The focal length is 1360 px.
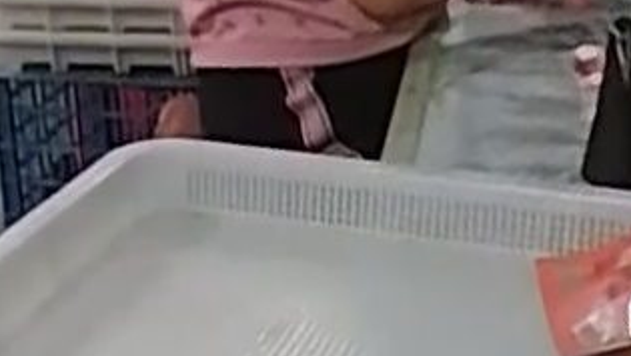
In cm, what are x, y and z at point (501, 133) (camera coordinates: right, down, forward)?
(17.6, -4.3, 129.6)

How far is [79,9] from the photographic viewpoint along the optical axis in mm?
1965

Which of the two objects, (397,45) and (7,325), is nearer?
(7,325)

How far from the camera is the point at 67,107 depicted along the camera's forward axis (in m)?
2.15

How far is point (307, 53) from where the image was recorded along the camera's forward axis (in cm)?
141.5

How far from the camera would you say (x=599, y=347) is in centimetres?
78.0

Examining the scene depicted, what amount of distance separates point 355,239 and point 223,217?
109mm

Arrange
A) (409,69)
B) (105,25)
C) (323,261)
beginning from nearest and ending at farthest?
(323,261)
(409,69)
(105,25)

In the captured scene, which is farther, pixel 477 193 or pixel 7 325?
pixel 477 193

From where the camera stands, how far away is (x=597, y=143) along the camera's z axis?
1039mm

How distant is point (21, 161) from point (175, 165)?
1300 millimetres

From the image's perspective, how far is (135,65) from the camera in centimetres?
203.5

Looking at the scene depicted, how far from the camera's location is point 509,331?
0.78 meters

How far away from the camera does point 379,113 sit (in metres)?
1.38

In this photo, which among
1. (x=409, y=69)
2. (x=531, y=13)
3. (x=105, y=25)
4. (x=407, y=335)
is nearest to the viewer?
(x=407, y=335)

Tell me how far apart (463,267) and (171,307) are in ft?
0.62

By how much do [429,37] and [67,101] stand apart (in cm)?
85.0

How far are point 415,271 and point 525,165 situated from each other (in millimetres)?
301

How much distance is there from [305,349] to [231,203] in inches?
7.10

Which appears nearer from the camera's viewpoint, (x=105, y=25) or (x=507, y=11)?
(x=507, y=11)

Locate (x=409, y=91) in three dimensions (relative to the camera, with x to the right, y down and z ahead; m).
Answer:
(0.090, -0.084, 1.309)

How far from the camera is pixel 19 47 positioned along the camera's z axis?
2.05m

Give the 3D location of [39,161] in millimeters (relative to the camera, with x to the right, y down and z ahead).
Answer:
(-452, -28, 2213)
